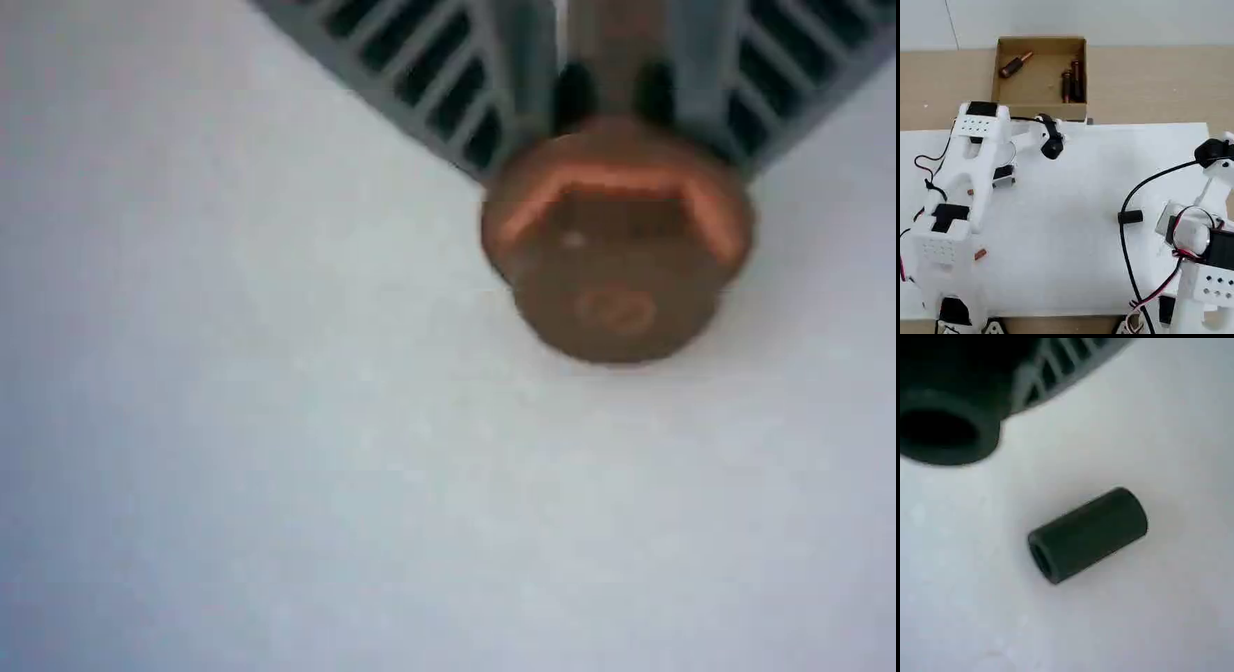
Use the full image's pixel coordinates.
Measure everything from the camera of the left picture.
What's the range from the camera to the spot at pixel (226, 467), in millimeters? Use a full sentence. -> The range from the camera to the spot at pixel (226, 467) is 129 mm.
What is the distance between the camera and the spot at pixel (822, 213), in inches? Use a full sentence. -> The camera sees the spot at pixel (822, 213) at a depth of 5.0 in.
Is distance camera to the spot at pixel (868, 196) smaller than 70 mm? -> no
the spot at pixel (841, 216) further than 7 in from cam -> no
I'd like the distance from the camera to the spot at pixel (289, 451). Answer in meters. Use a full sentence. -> The distance from the camera to the spot at pixel (289, 451) is 0.130 m.
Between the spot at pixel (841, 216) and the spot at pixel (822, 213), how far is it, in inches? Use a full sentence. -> Between the spot at pixel (822, 213) and the spot at pixel (841, 216), the distance is 0.2 in.
